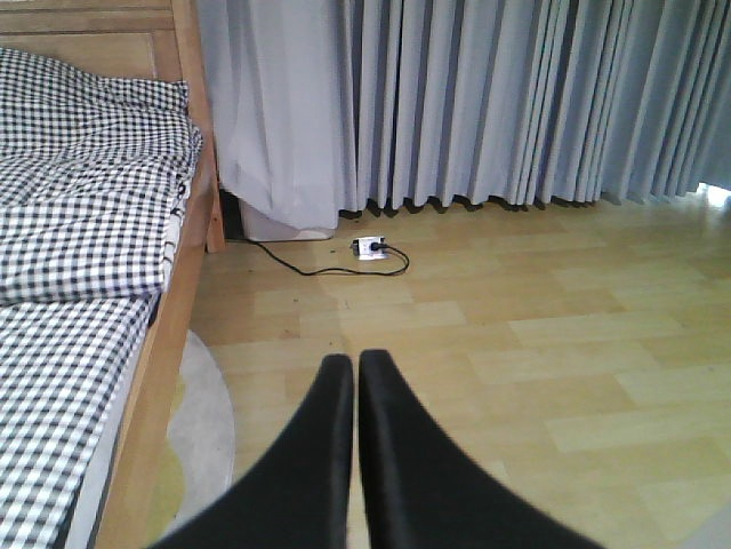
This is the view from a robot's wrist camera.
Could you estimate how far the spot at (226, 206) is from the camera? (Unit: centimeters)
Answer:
206.4 cm
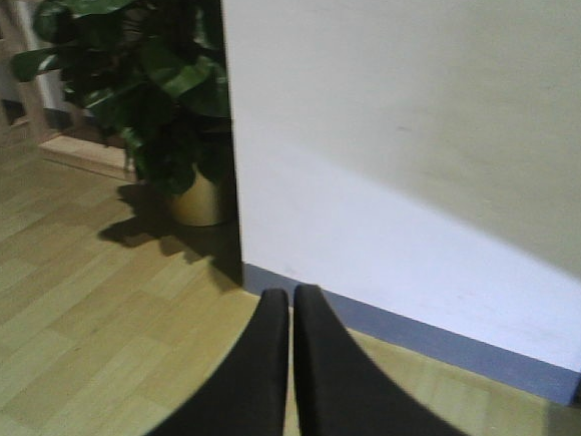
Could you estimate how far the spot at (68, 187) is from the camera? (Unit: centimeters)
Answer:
215.6 cm
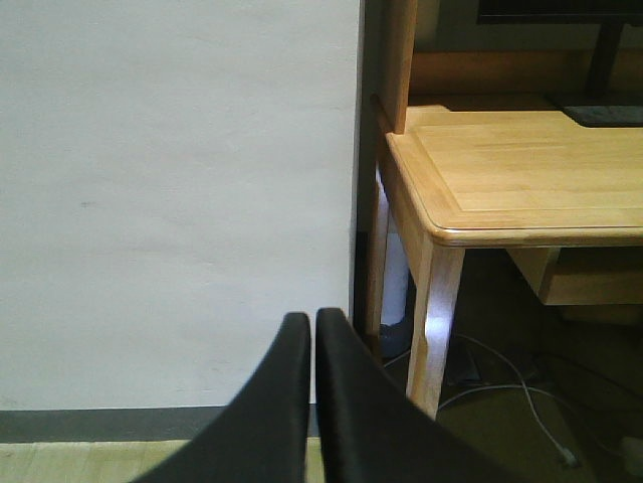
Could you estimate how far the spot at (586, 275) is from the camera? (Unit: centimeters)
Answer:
58.4 cm
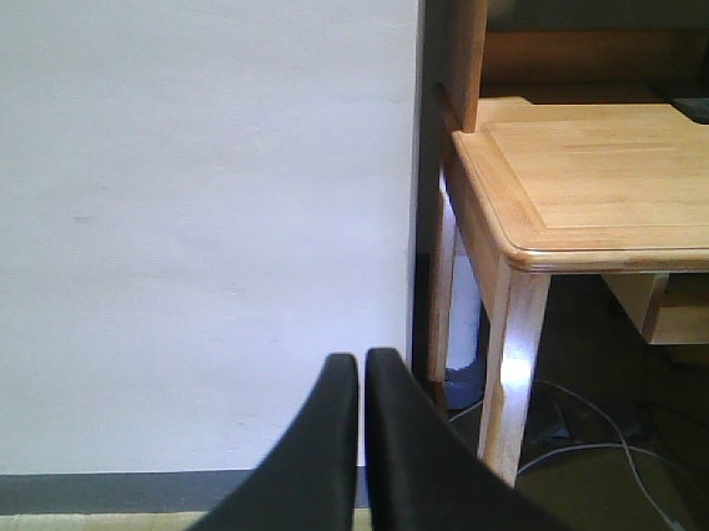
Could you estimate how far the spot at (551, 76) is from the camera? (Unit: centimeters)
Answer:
96.6 cm
